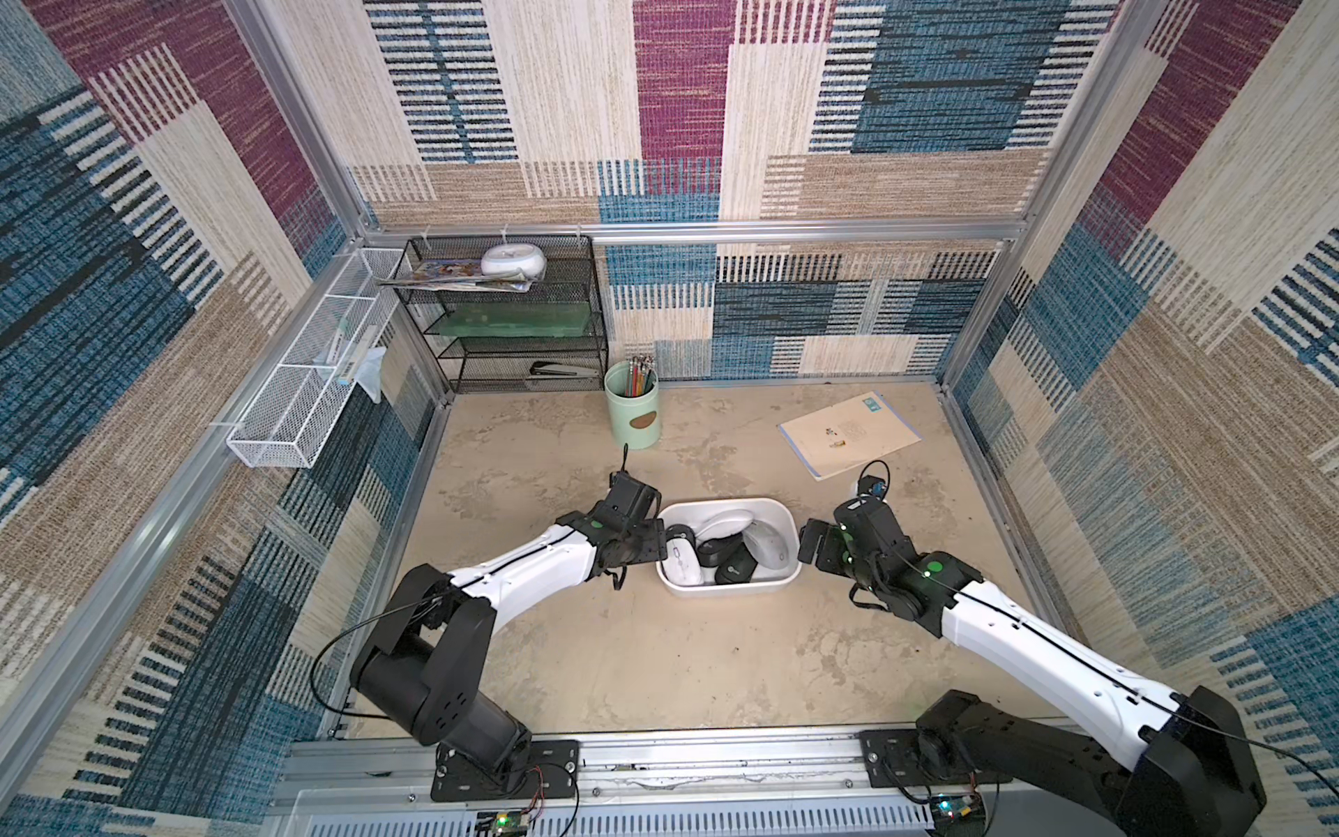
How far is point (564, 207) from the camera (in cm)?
93.0
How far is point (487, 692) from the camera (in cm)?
82.5
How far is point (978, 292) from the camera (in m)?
1.094
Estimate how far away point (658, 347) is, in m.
1.190
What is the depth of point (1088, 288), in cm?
84.0
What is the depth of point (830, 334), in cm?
117.3
